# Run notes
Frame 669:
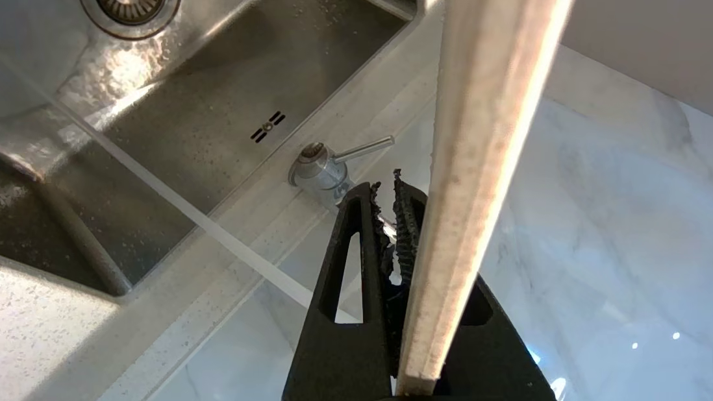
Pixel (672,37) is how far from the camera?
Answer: Roughly 55.0cm.
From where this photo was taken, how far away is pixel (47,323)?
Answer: Roughly 36.2cm.
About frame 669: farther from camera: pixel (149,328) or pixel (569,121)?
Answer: Pixel (569,121).
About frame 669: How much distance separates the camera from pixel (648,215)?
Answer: Roughly 53.8cm.
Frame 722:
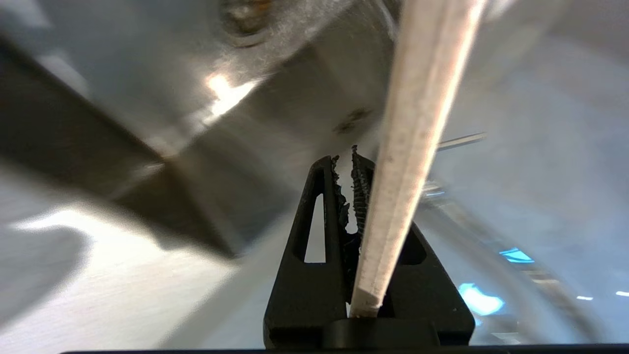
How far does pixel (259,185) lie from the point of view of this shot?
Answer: Roughly 45.8cm.
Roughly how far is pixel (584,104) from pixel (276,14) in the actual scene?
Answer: Roughly 51.8cm.
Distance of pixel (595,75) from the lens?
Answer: Roughly 53.3cm.
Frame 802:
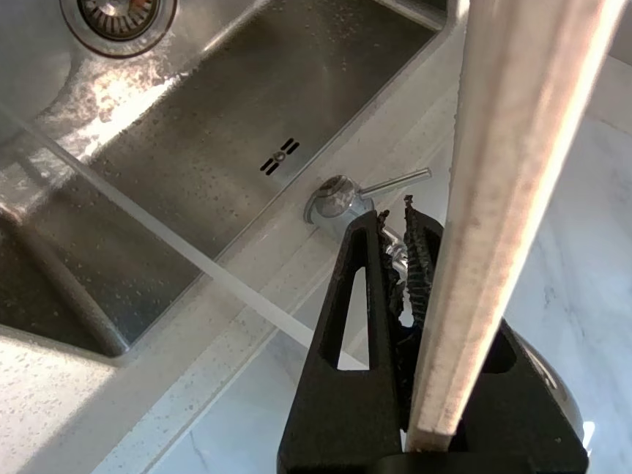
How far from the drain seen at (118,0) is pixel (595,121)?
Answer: Roughly 55.9cm.
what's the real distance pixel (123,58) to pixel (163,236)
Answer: Roughly 18.4cm.
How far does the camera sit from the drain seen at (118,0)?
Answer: Roughly 45.6cm.
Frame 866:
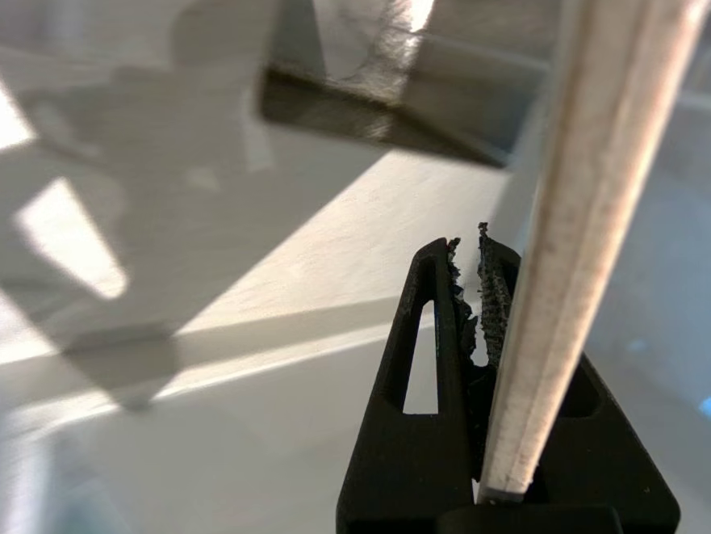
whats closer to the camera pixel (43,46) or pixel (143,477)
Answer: Pixel (43,46).
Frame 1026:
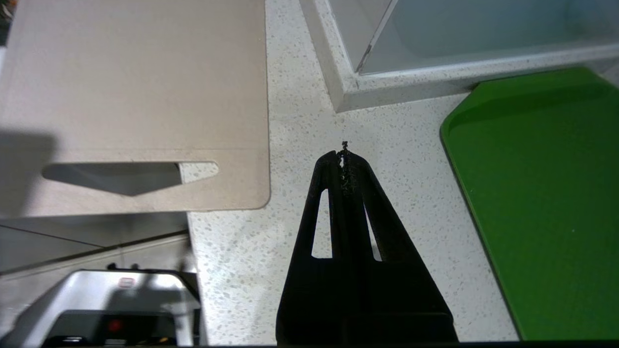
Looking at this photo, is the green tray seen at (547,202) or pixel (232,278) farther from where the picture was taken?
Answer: The green tray seen at (547,202).
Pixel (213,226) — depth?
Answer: Roughly 29.5cm.
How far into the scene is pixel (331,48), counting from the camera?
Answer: Roughly 33.2cm.
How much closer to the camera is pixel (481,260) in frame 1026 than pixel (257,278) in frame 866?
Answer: 8.0cm.
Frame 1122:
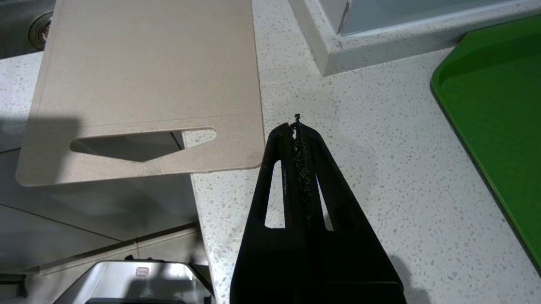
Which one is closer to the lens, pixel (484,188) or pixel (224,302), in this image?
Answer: Pixel (224,302).
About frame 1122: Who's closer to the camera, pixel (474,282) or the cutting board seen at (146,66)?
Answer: Pixel (474,282).
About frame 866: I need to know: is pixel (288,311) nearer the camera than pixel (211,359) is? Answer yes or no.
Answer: No.
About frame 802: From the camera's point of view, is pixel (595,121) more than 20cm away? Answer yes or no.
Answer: Yes.
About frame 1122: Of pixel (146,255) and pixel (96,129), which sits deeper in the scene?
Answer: Pixel (146,255).
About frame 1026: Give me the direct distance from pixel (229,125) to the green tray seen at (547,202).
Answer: Roughly 36.3cm.
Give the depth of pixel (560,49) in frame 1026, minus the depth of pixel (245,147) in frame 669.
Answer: -13.7cm.
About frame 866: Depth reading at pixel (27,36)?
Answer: Roughly 24.8cm.
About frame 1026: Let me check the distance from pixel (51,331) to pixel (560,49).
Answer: Roughly 112.4cm.
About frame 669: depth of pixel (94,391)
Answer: Roughly 46.9cm.
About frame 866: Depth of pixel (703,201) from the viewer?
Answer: Roughly 58.9cm.
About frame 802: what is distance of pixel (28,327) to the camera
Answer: Roughly 37.2cm.
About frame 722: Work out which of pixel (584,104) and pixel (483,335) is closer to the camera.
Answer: Pixel (483,335).
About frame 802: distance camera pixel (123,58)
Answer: Roughly 49.6cm.
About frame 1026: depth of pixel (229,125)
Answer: Roughly 32.4cm.
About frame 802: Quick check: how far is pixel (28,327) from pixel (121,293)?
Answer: Roughly 11.6cm.
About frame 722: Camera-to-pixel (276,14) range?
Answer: Roughly 45.2cm.
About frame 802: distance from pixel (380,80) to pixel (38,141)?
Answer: Roughly 36.0cm.
